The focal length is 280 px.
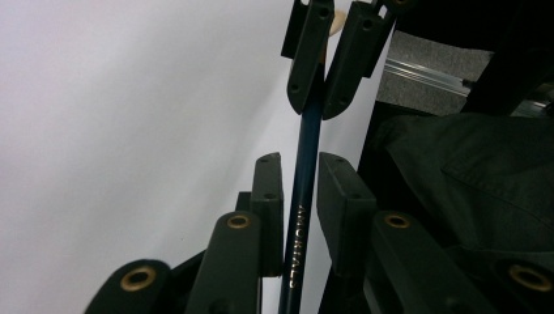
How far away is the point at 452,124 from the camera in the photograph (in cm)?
26.0

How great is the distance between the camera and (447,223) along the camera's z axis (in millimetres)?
219

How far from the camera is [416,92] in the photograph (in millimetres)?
1046

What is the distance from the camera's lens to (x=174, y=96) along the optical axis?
0.631 ft

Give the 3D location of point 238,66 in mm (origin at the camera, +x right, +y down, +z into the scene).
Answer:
(-29, -68, 213)

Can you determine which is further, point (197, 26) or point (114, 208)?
point (197, 26)

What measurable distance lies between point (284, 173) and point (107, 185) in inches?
3.91

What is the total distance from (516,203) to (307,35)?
20.8 centimetres

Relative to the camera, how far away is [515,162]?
0.221 metres

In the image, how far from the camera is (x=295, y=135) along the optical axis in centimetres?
18.6

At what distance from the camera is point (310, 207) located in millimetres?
92

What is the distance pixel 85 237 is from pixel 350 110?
17.5 centimetres

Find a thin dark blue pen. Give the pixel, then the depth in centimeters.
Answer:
[301,216], 9.0 centimeters

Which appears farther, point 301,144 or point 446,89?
point 446,89

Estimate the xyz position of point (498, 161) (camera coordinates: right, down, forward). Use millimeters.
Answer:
(180, 3, 229)

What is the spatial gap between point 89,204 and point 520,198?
0.915 feet

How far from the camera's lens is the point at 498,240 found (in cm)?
19.9

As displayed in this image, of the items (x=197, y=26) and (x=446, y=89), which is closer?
(x=197, y=26)
